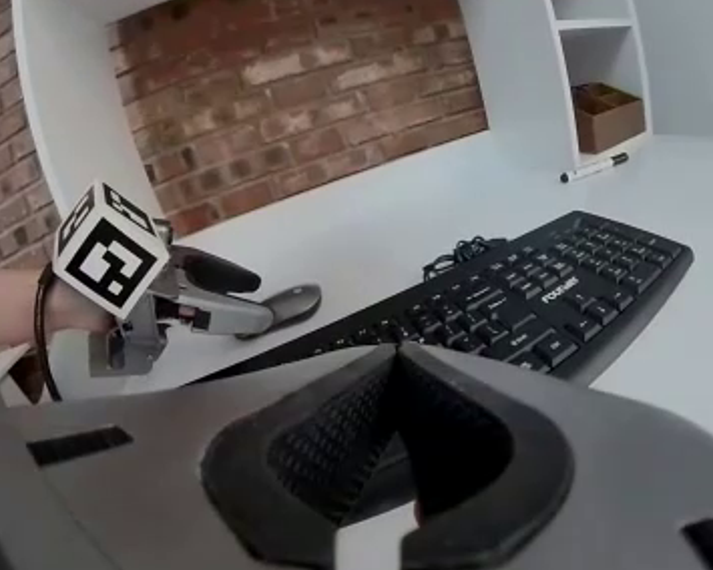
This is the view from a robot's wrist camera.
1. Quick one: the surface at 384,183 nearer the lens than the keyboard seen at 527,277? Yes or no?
no
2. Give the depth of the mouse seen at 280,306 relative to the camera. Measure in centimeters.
33.7
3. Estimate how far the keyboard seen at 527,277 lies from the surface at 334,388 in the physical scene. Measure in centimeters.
21.0
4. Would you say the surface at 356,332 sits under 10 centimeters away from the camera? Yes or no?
no
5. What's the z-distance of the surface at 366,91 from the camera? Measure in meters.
0.551
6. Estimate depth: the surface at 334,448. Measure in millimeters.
88
